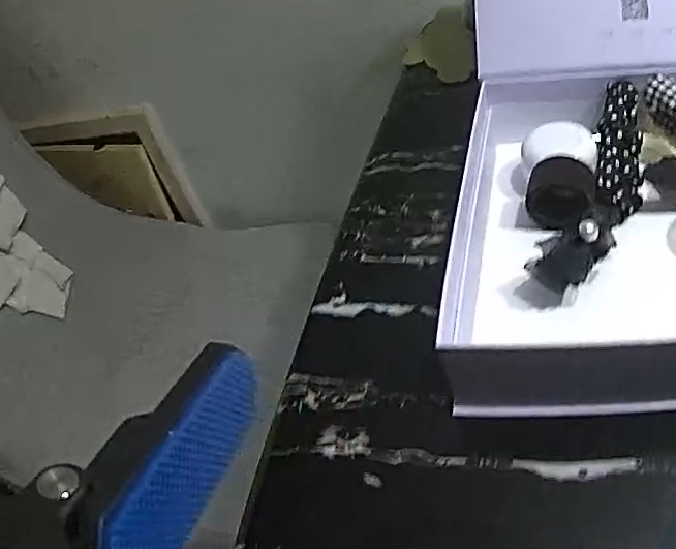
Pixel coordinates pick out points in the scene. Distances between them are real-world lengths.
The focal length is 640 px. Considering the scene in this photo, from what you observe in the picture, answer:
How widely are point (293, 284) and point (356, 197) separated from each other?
14.89 inches

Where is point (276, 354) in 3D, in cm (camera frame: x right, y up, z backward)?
(-7.6, -9.5, -75.8)

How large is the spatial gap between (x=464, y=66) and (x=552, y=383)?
1.142 ft

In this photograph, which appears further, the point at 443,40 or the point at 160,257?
the point at 160,257

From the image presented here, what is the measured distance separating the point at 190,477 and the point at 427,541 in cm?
20.9

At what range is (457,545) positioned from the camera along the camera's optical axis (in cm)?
27.2

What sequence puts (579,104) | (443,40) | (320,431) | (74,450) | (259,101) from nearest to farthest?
1. (320,431)
2. (579,104)
3. (443,40)
4. (74,450)
5. (259,101)

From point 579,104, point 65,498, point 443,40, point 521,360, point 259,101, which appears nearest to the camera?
point 65,498

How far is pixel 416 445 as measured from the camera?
315 mm

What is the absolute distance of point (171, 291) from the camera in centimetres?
87.8

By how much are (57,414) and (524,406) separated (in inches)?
25.74

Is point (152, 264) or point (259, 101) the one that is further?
point (152, 264)

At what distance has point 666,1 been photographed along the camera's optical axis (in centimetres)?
35.3

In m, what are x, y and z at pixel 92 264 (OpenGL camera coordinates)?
(-0.365, 0.002, -0.892)

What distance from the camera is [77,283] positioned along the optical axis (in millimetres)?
863

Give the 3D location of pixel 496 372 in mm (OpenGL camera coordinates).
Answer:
(71, -46, -284)

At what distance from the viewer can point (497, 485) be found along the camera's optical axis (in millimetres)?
285

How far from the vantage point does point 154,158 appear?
0.94m

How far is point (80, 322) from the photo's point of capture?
832 millimetres

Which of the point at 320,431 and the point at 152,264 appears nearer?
the point at 320,431

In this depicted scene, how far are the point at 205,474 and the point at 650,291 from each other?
0.29 m

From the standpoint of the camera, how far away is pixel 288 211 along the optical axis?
956mm

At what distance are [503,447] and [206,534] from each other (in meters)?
0.46
